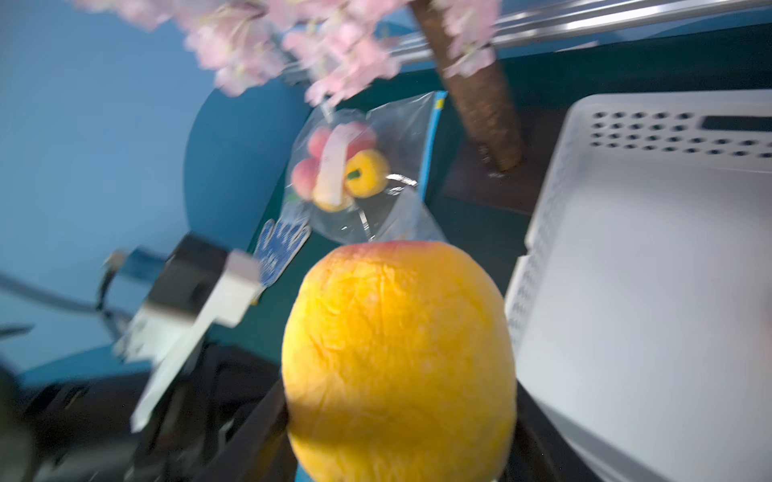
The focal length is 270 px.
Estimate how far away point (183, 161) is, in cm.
59.6
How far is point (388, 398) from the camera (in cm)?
6.2
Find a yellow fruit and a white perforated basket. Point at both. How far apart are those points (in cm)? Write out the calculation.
Yellow fruit: pixel (398, 360), depth ≈ 6.4 cm
White perforated basket: pixel (639, 298), depth ≈ 25.4 cm
Difference in the image plane ≈ 23.8 cm
Depth difference = 25.4 - 6.4 = 19.0 cm
Straight-line distance = √(difference in the image plane² + depth difference²) = √(23.8² + 19.0²) = 30.5 cm
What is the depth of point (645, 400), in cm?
23.2
